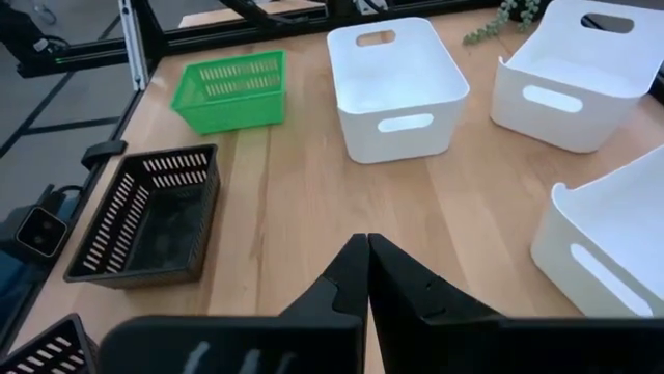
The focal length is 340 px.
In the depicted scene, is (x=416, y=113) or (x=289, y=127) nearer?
(x=416, y=113)

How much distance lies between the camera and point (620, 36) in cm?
40.6

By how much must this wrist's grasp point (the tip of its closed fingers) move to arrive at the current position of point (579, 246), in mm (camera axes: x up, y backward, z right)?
(-22, -124, 162)

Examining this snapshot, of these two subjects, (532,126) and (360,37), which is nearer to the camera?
(532,126)

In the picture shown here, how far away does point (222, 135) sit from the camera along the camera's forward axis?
458mm

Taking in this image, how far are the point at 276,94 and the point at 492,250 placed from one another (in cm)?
29.7

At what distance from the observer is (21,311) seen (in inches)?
12.82

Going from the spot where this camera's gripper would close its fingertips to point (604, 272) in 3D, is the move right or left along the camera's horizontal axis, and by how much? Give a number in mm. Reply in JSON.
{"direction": "right", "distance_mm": 172}

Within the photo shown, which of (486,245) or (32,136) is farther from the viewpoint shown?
(32,136)

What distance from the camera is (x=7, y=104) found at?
2287 millimetres

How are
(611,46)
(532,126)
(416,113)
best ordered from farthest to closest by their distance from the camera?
(611,46), (532,126), (416,113)

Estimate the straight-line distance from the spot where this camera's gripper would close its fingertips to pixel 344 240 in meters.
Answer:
0.223

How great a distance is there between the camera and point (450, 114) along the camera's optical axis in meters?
0.339

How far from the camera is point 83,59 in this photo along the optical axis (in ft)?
2.097

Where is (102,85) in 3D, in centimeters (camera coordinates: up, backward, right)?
(71.0, -229.9, -159.8)

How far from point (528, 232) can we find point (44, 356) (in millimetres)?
417

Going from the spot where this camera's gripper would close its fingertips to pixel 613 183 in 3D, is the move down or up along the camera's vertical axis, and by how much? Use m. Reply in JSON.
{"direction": "up", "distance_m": 0.023}

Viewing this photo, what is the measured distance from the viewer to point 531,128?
1.234 ft

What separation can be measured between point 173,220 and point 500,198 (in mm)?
347

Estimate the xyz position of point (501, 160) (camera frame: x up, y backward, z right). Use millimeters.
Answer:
(31, -371, 187)

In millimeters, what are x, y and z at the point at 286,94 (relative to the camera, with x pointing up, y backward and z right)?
(142, -504, -70)

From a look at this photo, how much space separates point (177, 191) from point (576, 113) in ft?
1.437

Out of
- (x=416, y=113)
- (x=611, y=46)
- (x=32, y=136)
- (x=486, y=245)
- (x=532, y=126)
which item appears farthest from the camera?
(x=32, y=136)

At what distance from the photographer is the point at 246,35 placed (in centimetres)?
61.4

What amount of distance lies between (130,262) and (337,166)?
24.1 cm

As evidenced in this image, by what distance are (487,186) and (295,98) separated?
0.291 meters

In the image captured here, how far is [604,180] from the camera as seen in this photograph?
0.902 ft
